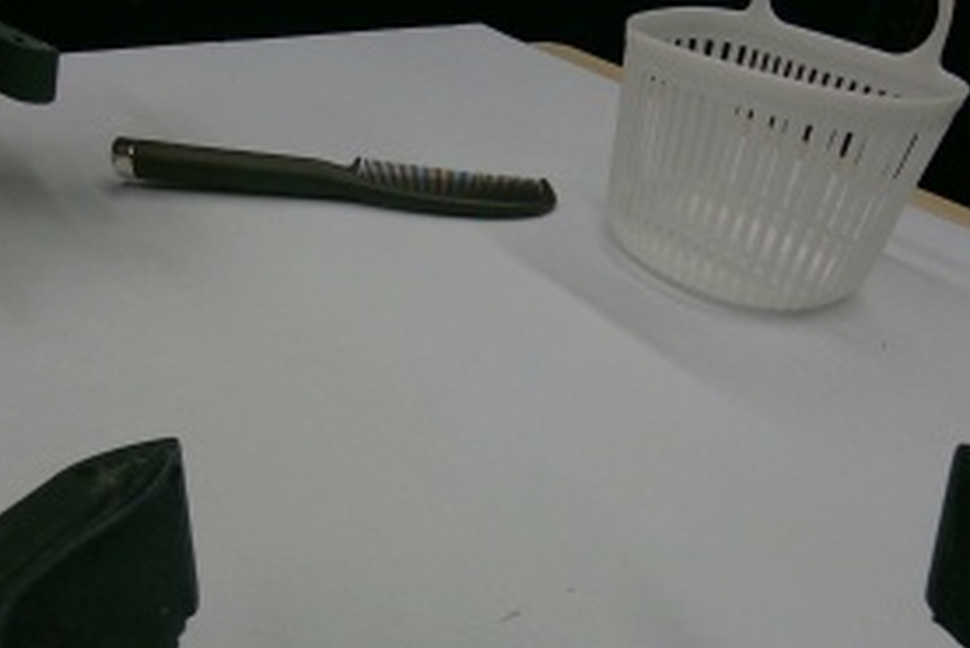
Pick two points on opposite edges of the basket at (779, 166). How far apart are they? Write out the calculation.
Physical size ≈ 12.5 cm
Edge pixels: (614, 155), (929, 155)
Size in pixels = 929 - 614 = 315 px
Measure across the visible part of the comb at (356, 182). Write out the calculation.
Physical size ≈ 21.4 cm
Edge pixels: (112, 159), (554, 201)
Size in pixels = sqrt((554 - 112)^2 + (201 - 159)^2) = 444 px
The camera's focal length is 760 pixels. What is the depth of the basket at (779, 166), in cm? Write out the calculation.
Depth = focal length * physical size / size in pixels = 760 * 12.5 / 315 = 30.2 cm
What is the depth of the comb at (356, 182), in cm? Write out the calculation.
Depth = focal length * physical size / size in pixels = 760 * 21.4 / 444 = 36.6 cm
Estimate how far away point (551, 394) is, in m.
0.272
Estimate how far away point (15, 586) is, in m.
0.057
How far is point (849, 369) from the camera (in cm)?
30.2
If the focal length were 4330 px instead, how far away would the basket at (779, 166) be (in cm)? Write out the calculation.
Depth = focal length * physical size / size in pixels = 4330 * 12.5 / 315 = 171.8 cm
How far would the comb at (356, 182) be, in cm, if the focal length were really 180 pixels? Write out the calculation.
Depth = focal length * physical size / size in pixels = 180 * 21.4 / 444 = 8.7 cm
